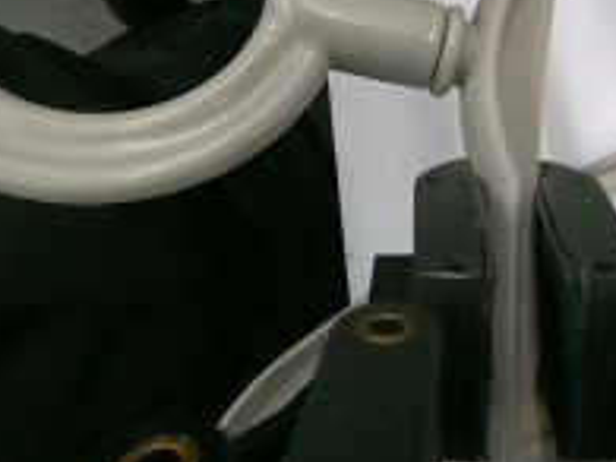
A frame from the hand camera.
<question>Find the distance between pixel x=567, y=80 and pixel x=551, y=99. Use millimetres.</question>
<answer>9 millimeters</answer>
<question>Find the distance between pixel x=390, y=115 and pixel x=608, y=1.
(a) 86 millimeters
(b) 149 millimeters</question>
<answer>(a)</answer>
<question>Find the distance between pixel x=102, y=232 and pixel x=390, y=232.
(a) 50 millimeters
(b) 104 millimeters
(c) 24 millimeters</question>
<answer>(b)</answer>
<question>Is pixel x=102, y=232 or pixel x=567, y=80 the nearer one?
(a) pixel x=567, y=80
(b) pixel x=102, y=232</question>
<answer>(a)</answer>
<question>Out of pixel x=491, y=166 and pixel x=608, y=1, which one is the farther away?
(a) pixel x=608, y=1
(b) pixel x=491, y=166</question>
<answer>(a)</answer>
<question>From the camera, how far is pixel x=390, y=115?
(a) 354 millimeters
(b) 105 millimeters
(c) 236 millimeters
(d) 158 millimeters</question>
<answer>(c)</answer>
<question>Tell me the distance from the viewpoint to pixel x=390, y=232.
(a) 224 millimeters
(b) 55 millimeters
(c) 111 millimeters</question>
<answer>(a)</answer>
